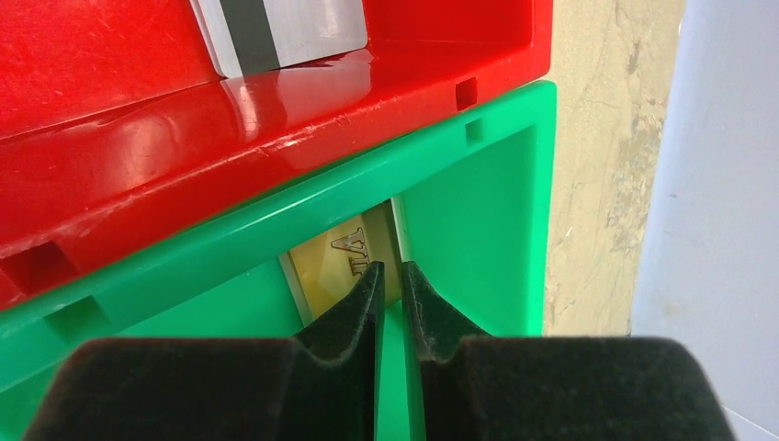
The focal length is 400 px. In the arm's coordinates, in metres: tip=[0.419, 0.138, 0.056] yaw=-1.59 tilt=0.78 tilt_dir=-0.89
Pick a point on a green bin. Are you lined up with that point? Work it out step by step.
Green bin: pixel (479, 203)
Where the gripper would land if lowered straight down: (348, 238)
Error right in the picture ≈ 0.033 m
Error up in the picture ≈ 0.022 m
Picture right, in the arm's axes = (cos(yaw), sin(yaw)) = (cos(-1.59), sin(-1.59)) = (-0.019, -1.000)
Picture up, in the arm's axes = (-sin(yaw), cos(yaw)) = (1.000, -0.019)
Move = error right × picture right + error up × picture up = 0.033 × (-0.019, -1.000) + 0.022 × (1.000, -0.019) = (0.021, -0.033) m
Goal = tip + move = (0.419, 0.138) + (0.021, -0.033) = (0.440, 0.105) m
Distance to move = √(0.021² + (-0.033)²) = 0.039 m
Lined up (within 0.02 m)? 0.039 ≥ 0.02, so no
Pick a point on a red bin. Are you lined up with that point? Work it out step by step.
Red bin: pixel (139, 139)
Where the gripper would land if lowered straight down: (348, 238)
Error right in the picture ≈ -0.070 m
Error up in the picture ≈ 0.058 m
Picture right, in the arm's axes = (cos(yaw), sin(yaw)) = (cos(-1.59), sin(-1.59)) = (-0.019, -1.000)
Picture up, in the arm's axes = (-sin(yaw), cos(yaw)) = (1.000, -0.019)
Move = error right × picture right + error up × picture up = -0.070 × (-0.019, -1.000) + 0.058 × (1.000, -0.019) = (0.059, 0.069) m
Goal = tip + move = (0.419, 0.138) + (0.059, 0.069) = (0.478, 0.207) m
Distance to move = √(0.059² + 0.069²) = 0.091 m
Lined up (within 0.02 m)? 0.091 ≥ 0.02, so no
